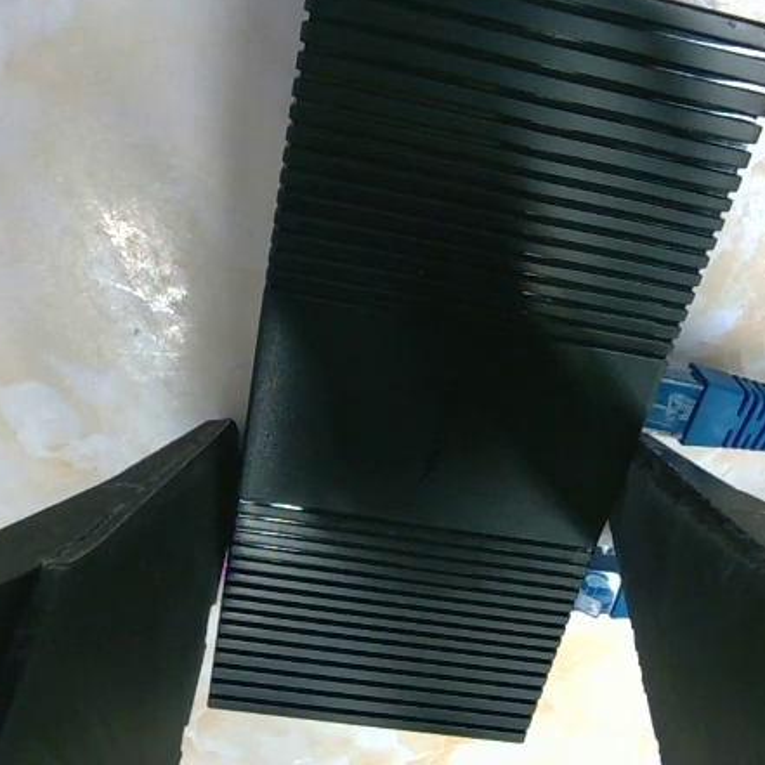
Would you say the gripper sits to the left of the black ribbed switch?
Yes
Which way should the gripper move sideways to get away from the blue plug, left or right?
left
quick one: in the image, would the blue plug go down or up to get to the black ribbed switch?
up
